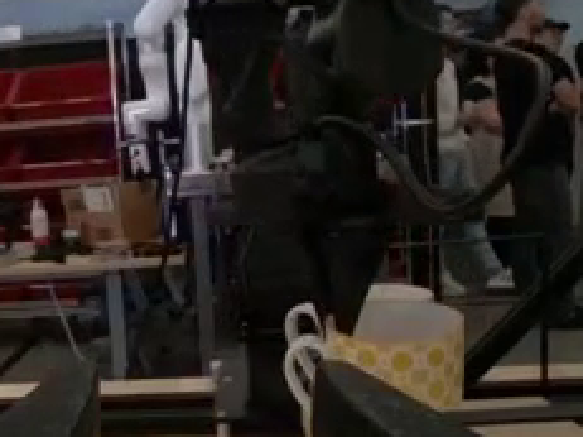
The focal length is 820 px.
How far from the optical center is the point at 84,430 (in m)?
0.083

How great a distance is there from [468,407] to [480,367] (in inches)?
1.63

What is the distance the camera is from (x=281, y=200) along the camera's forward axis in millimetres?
533

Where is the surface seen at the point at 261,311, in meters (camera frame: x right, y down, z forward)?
(-0.029, 0.083, 0.724)

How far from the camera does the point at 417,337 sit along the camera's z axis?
1.722 feet

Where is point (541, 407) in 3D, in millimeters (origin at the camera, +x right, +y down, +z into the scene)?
(225, 175, 792)

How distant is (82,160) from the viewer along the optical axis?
383.9 centimetres

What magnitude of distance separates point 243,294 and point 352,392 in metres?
0.631

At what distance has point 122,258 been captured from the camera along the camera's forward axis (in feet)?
8.289

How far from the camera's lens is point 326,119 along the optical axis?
519mm

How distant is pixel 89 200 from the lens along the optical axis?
8.728ft

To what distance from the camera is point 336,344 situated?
542 mm

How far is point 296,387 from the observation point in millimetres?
722

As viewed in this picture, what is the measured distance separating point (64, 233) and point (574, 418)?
7.410ft

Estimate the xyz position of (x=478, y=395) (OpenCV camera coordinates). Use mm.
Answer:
(178, 174, 834)

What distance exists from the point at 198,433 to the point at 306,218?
1.069 feet
